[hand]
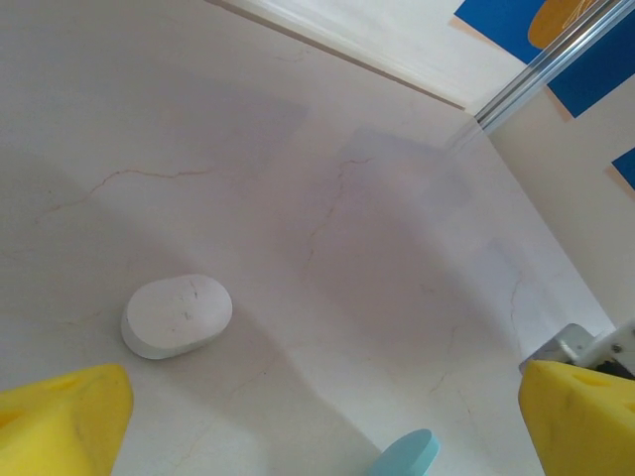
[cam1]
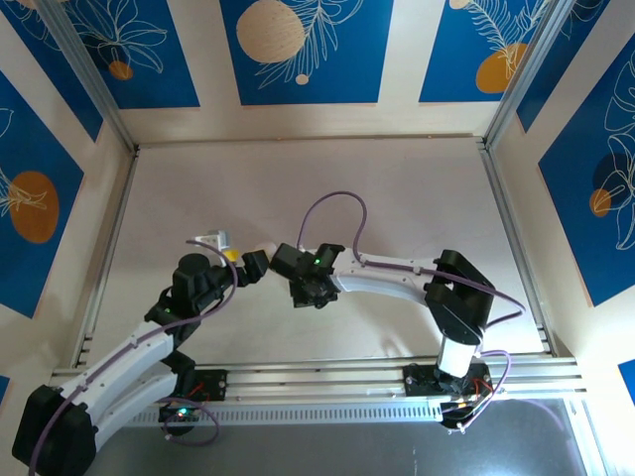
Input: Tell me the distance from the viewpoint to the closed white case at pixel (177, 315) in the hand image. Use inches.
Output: The distance from the camera to the closed white case at pixel (177, 315) in the hand image comes out to 8.2 in.
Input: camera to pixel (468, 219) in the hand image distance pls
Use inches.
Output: The distance from the camera to pixel (468, 219) in the hand image is 21.0 in.
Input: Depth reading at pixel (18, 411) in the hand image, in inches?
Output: Relative to the camera, pixel (18, 411) in the hand image sits at a depth of 2.8 in.
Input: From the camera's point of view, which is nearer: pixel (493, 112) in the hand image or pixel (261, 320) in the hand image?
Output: Of pixel (493, 112) in the hand image and pixel (261, 320) in the hand image, the lower depth value goes to pixel (261, 320) in the hand image.
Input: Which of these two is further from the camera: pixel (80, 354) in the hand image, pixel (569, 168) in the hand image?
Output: Comparing pixel (80, 354) in the hand image with pixel (569, 168) in the hand image, the object at greater depth is pixel (569, 168) in the hand image.
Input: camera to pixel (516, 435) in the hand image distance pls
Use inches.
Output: Measured from the camera, pixel (516, 435) in the hand image is 13.5 in away.
